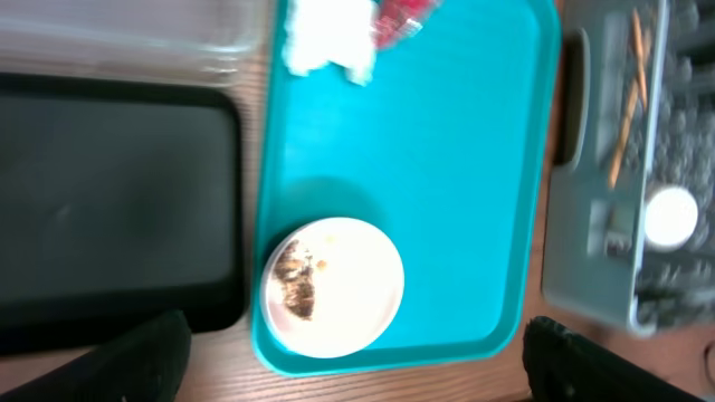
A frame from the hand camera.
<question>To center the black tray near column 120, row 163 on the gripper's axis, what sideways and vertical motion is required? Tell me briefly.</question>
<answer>Go 18.3 centimeters left and 2.3 centimeters down.</answer>
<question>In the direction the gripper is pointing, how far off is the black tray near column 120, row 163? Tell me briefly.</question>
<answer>I'd say 19.0 centimeters.</answer>
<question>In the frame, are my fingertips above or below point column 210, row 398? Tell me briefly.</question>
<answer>In the frame, the fingertips are above point column 210, row 398.</answer>
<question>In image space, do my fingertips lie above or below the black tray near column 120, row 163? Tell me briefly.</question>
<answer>In the photo, the fingertips are below the black tray near column 120, row 163.</answer>
